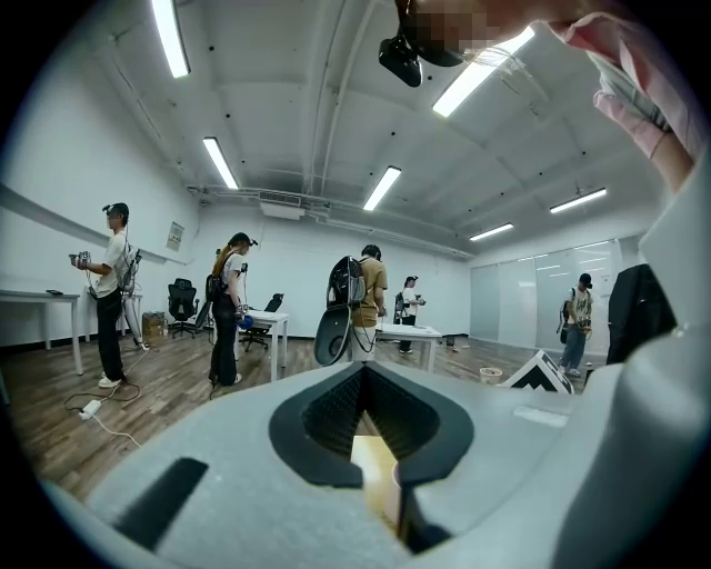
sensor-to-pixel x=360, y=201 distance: 3.9 m
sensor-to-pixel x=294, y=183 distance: 3.2 m
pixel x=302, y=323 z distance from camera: 3.4 m
